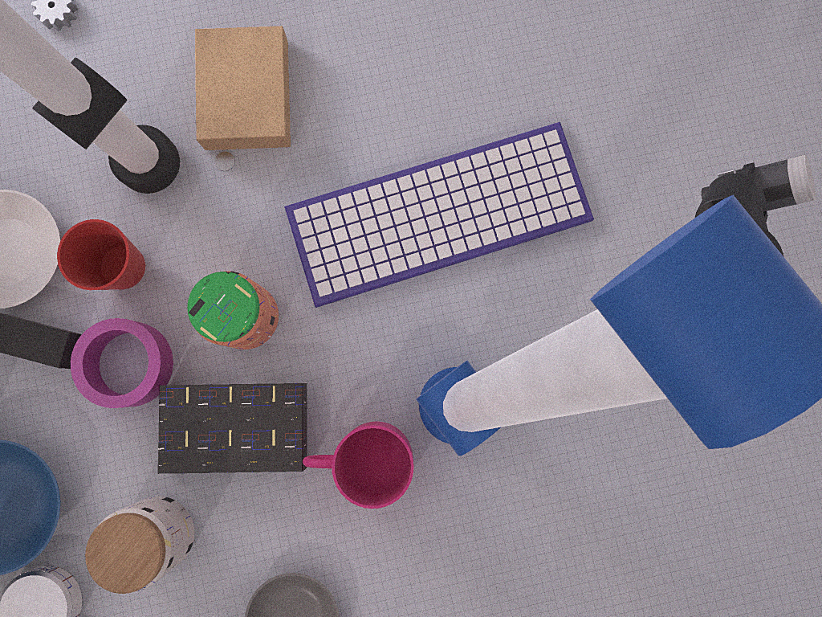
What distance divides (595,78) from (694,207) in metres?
0.206

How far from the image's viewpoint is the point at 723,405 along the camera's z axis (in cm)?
27.8

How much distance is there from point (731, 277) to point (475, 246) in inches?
25.41

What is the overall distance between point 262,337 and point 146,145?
10.12 inches

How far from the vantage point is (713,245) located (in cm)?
27.2

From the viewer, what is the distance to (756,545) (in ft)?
2.934

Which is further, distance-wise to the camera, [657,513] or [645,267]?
[657,513]

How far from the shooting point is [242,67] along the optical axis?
2.974ft

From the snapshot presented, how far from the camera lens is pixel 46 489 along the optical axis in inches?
34.96

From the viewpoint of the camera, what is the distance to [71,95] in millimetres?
686

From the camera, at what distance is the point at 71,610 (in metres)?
0.851

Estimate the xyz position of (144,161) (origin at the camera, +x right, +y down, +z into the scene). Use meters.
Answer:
(-0.311, -0.171, 0.873)

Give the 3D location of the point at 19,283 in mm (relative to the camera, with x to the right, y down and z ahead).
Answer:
(-477, -30, 915)

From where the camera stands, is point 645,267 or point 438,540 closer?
point 645,267

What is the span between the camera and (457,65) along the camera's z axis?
3.125 feet

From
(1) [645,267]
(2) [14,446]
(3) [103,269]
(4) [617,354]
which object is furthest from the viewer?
(3) [103,269]

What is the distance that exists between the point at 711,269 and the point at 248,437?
26.91 inches
